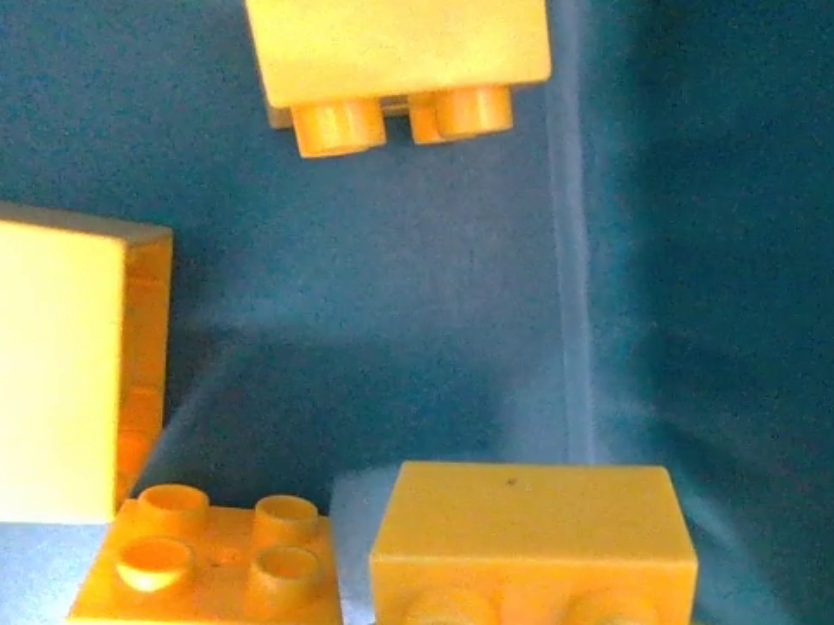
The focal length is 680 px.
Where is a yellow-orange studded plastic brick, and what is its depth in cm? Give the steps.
Location: (347, 54)
Edges: (261, 71), (549, 71)
Size in the image = 549 − 261 = 288 px
Real size ≈ 3.2 cm
Depth = focal length × real size ÷ size in the image = 680 × 3.2 ÷ 288 = 7.6 cm
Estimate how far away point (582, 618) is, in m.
0.069
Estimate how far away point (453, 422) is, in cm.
11.9
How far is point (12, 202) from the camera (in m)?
0.090
